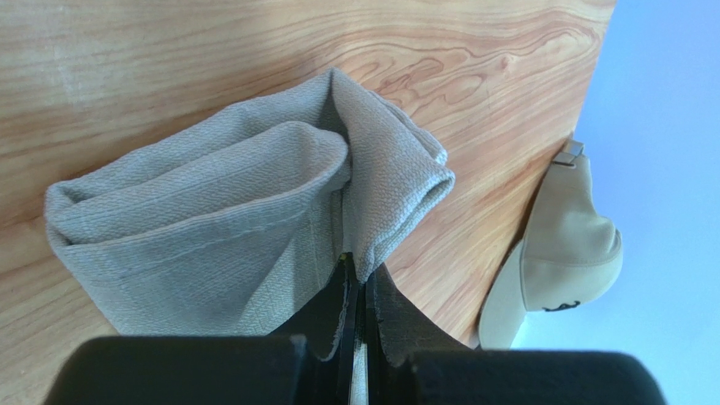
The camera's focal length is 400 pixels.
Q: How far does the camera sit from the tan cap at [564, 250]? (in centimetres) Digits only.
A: 42.4
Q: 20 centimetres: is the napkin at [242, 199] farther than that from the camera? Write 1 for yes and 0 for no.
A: 0
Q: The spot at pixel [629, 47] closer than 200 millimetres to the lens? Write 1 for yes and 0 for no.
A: 0
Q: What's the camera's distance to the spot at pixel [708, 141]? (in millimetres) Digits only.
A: 444
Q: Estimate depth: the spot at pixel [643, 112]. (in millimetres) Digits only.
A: 468
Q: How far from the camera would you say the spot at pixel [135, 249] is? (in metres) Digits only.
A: 0.108
